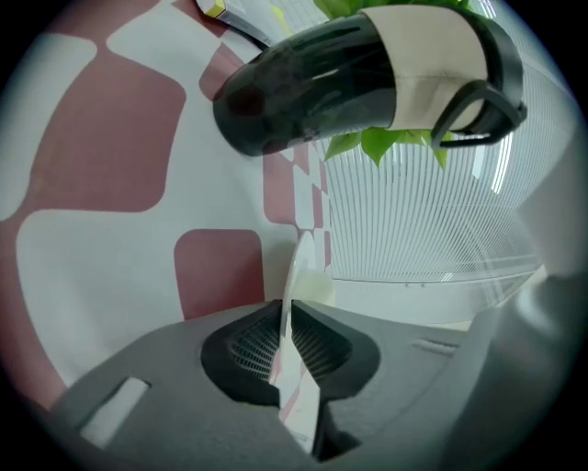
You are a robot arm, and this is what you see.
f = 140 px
**Question:** What's the z-distance of the spot at pixel (223, 129) from the camera?
(A) 12.6 centimeters (B) 7.6 centimeters
**Answer:** B

**Question:** Is the distance from the camera to the spot at pixel (397, 167) greater than the distance to the spot at pixel (250, 212)?
(A) No (B) Yes
**Answer:** B

**Question:** Can you tell me which is farther away, the spot at pixel (297, 157) or the spot at pixel (245, 240)?
(A) the spot at pixel (297, 157) (B) the spot at pixel (245, 240)
**Answer:** A

**Question:** Compute the depth of the spot at pixel (256, 224) in camera coordinates.
(A) 11.1 centimeters (B) 24.0 centimeters
**Answer:** A

**Question:** Give the depth of the spot at pixel (391, 181) relative to the camera.
(A) 37.4 centimeters (B) 56.1 centimeters
**Answer:** A

